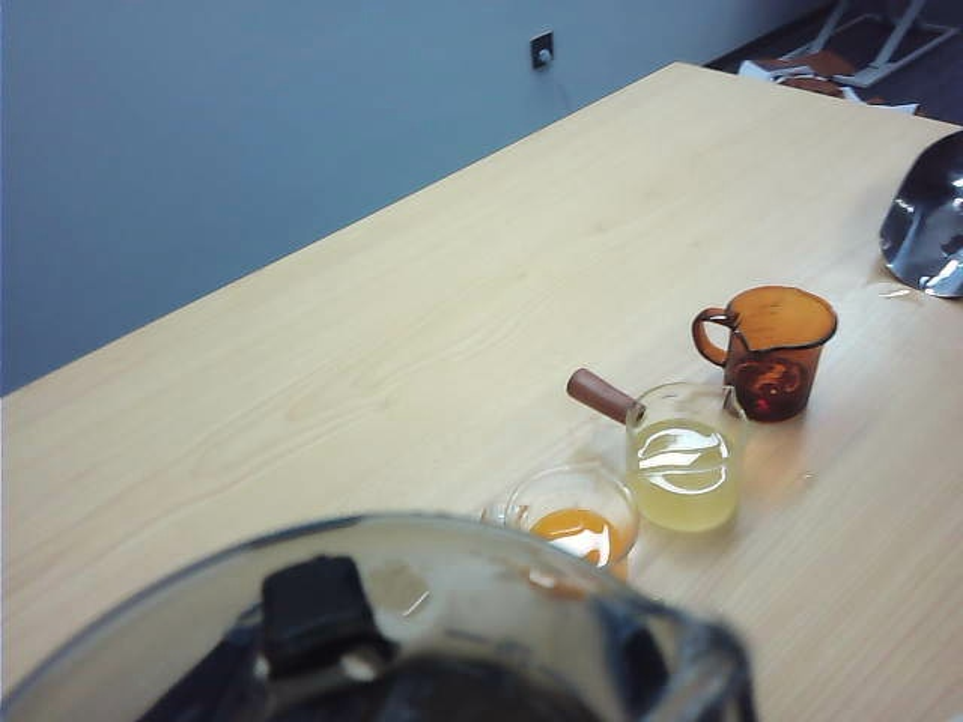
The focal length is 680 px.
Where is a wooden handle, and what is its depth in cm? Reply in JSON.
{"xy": [602, 394], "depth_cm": 38.1}
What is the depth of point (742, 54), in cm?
275.2
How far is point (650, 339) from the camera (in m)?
0.478
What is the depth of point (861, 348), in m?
0.447
